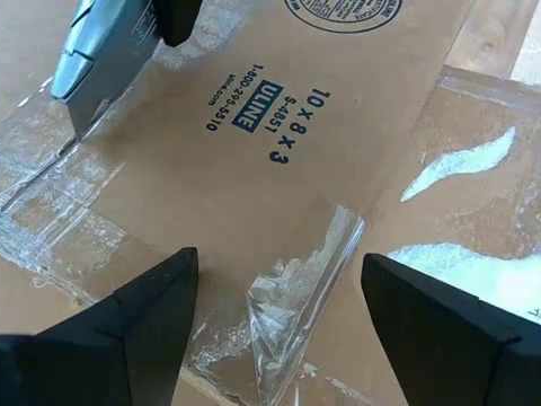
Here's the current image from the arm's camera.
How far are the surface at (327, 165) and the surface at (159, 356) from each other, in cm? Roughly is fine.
8 cm
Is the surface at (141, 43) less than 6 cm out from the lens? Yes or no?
No
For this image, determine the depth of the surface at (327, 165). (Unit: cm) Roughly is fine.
13 cm, roughly.
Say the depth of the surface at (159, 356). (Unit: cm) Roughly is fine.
Roughly 7 cm from the viewpoint.
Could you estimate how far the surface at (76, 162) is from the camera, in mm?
That's 124 mm.
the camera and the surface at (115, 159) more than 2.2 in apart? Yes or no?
Yes
